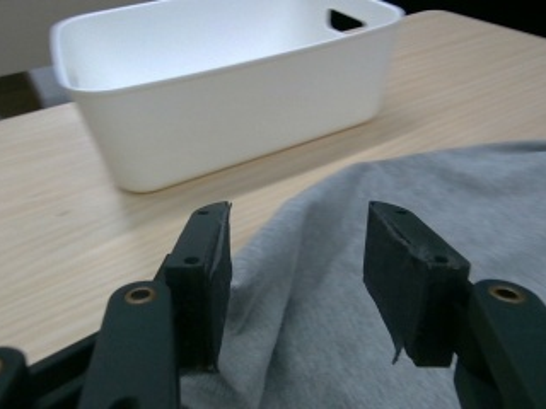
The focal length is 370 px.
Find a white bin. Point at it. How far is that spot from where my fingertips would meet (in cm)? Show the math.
Where the fingertips would meet: at (303, 225), depth ≈ 11.2 cm
White bin: at (207, 80), depth ≈ 24.9 cm
Forward = object depth − fingertip depth = 24.9 − 11.2 = 13.7 cm
Right of the fingertips ≈ -5.2 cm
Down from the fingertips ≈ -9.0 cm
Distance = √(forward² + right² + down²) = √(13.7² + (-5.2)² + (-9.0)²) = 17.2 cm
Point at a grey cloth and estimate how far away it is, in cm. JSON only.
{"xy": [524, 201], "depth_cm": 27.0}
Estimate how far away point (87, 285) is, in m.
0.24
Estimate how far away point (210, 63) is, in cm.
44.0
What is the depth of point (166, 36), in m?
0.40
